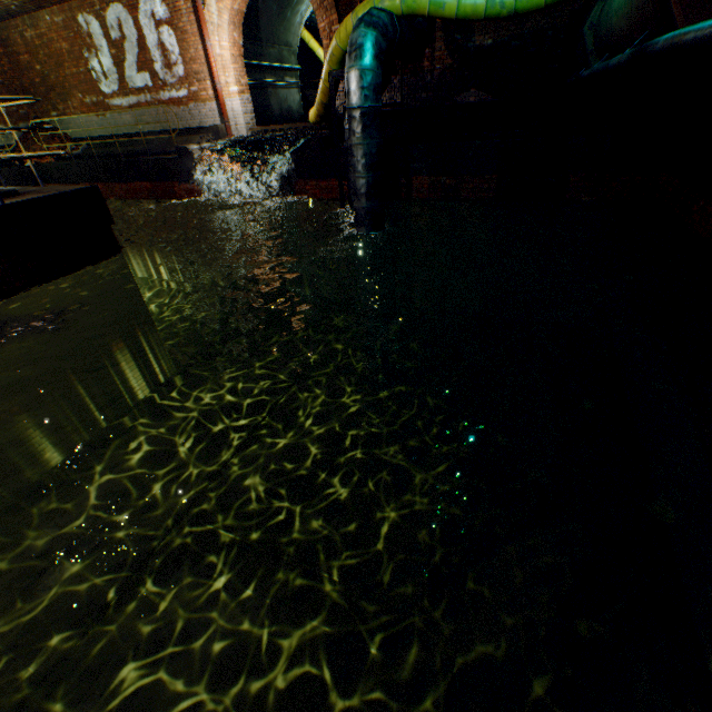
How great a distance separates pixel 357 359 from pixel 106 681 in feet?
25.0

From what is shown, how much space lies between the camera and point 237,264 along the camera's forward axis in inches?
491

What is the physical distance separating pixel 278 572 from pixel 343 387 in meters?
4.69

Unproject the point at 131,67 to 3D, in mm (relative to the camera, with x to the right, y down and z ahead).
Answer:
(-7763, -9997, 12328)

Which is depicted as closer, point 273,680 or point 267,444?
point 273,680

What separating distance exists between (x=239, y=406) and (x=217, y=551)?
347cm

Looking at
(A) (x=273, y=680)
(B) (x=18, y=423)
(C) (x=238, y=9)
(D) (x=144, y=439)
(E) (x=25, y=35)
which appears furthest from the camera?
(E) (x=25, y=35)

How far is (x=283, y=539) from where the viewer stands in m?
6.12

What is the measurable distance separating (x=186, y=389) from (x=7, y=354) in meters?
3.45

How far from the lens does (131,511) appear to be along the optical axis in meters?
6.57

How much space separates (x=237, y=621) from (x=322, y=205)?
9.54 metres

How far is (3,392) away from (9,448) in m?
0.99

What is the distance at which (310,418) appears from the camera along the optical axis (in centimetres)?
870

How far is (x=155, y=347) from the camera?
26.9 ft

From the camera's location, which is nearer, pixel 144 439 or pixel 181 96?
pixel 144 439

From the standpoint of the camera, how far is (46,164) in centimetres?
1335

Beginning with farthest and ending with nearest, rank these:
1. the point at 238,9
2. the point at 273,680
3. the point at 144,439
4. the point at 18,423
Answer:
the point at 238,9
the point at 144,439
the point at 18,423
the point at 273,680

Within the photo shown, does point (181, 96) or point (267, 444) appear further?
point (181, 96)

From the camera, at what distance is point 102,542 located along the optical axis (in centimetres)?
611

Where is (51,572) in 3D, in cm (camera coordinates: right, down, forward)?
(-485, 345, 567)

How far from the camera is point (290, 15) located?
13.4m

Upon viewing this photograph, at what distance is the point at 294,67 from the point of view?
14742mm

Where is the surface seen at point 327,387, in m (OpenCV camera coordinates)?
(-0.76, 0.85, 9.55)
